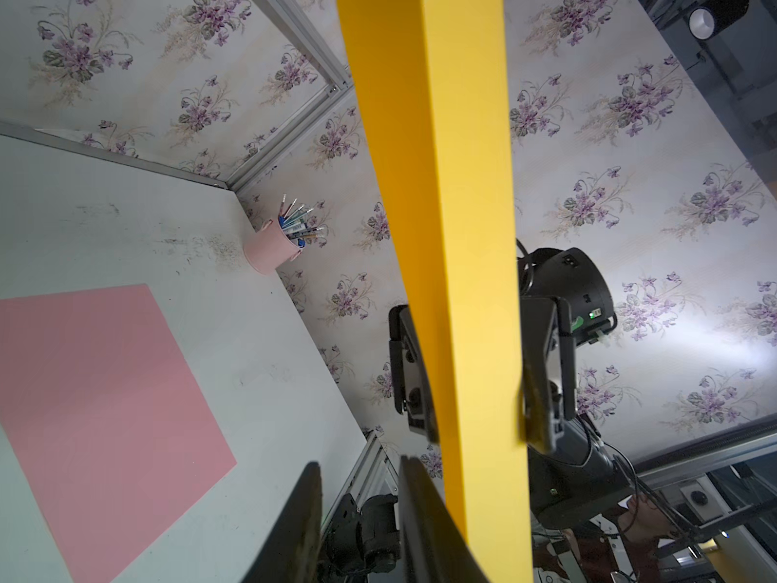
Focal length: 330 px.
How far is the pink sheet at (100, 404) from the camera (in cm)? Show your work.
Physical size ≈ 29.7 cm
Endpoints: (49, 294), (160, 534)
Apparent size = sqrt((160 - 49)^2 + (534 - 294)^2) = 264 px
Distance from the camera = focal length * physical size / apparent size = 330 * 29.7 / 264 = 37.1 cm
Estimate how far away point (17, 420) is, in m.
0.321
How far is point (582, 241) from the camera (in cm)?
70.1
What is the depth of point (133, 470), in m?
0.382
